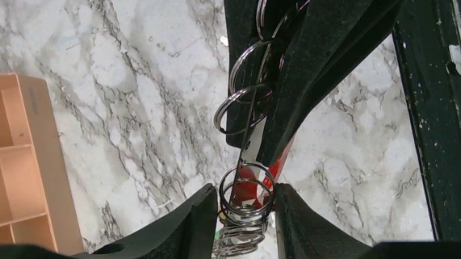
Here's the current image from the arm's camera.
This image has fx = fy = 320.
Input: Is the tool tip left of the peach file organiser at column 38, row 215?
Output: No.
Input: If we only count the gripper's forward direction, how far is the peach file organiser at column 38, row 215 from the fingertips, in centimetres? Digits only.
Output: 9.1
